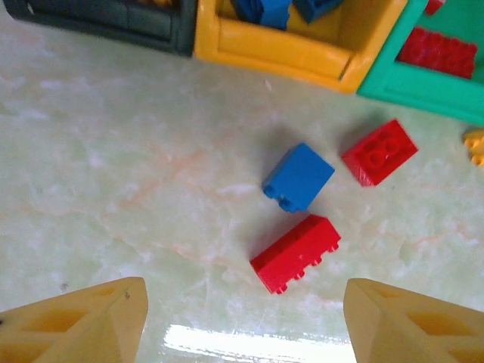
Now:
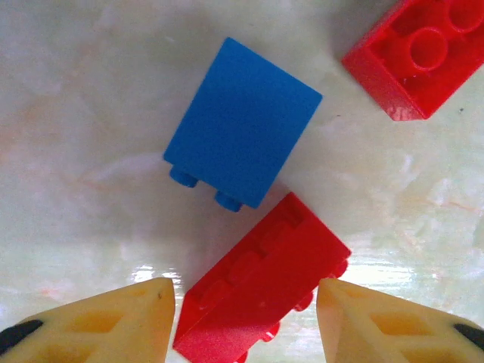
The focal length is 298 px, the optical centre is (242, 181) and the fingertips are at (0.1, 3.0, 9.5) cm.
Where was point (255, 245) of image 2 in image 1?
[294, 234]
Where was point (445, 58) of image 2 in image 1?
[383, 163]
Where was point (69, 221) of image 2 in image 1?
[199, 211]
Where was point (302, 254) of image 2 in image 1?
[318, 236]
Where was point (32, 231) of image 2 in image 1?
[180, 213]
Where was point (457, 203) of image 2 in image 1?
[391, 233]
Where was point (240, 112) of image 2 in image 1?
[302, 170]
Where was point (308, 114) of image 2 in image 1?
[328, 176]
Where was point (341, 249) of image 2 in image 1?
[336, 236]
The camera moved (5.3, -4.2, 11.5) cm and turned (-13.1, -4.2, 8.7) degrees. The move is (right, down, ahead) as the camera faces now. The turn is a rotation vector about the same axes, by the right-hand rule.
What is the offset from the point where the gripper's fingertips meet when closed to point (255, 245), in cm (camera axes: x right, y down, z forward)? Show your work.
Match in image 1: (294, 234)
Lens distortion: small
With the camera's turn undone = (294, 234) rotated by (13.1, 4.2, -8.7) degrees = (318, 156)
Shift in y = 156 - 245 = -89 px
Pixels from centre = 156 - 181 = -25 px
Depth = (focal length * move down - pixels from centre * move ahead) / shift = (298 * (-4.2) - (-25) * 11.5) / (-89) = (-1251.6 - (-287.5)) / (-89) = -964.1 / (-89) = 10.8 cm
Right of the camera = (x - centre x) * depth / focal length = (255 - 242) * 10.8 / 298 = 0.5 cm
Down from the camera = (y - centre y) * depth / focal length = (245 - 181) * 10.8 / 298 = 2.3 cm
From the fingertips = (right, down, depth) - fingertips = (0.5, 2.3, 10.8) - (0.1, 3.0, 9.5) = (0.4, -0.7, 1.3) cm
If I closed now, would that point be between the fingertips? maybe
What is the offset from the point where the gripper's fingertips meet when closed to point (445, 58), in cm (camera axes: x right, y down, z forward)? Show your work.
Match in image 1: (383, 163)
Lens distortion: small
With the camera's turn undone = (383, 163) rotated by (13.1, 4.2, -8.7) degrees = (409, 65)
Shift in x = 409 - 445 = -36 px
Pixels from centre = 409 - 242 = 167 px
Depth = (focal length * move right - pixels from centre * move ahead) / shift = (298 * 5.3 - 167 * 11.5) / (-36) = (1579.4 - 1920.5) / (-36) = -341.1 / (-36) = 9.5 cm
Right of the camera = (x - centre x) * depth / focal length = (445 - 242) * 9.5 / 298 = 6.5 cm
Down from the camera = (y - centre y) * depth / focal length = (58 - 181) * 9.5 / 298 = -3.9 cm
From the fingertips = (right, down, depth) - fingertips = (6.5, -3.9, 9.5) - (0.1, 3.0, 9.5) = (6.4, -6.9, 0.0) cm
If I closed now, would that point be between the fingertips? no
